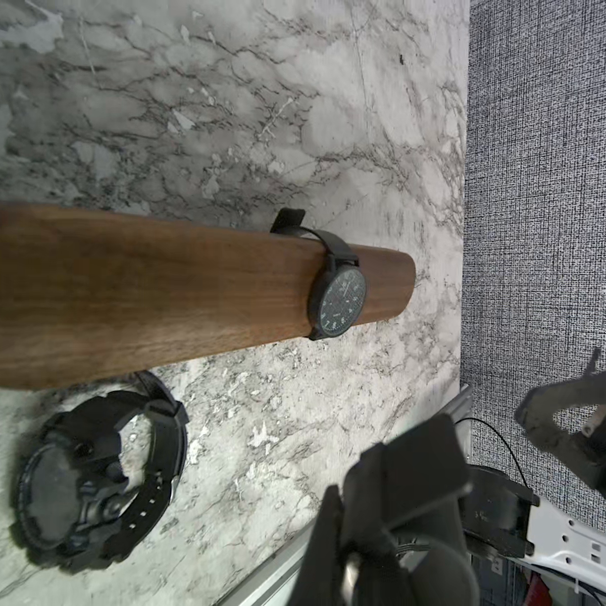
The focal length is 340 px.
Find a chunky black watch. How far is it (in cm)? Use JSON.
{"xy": [84, 520], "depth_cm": 12.8}
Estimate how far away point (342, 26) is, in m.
0.304
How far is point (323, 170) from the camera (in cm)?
29.8
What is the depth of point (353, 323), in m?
0.204
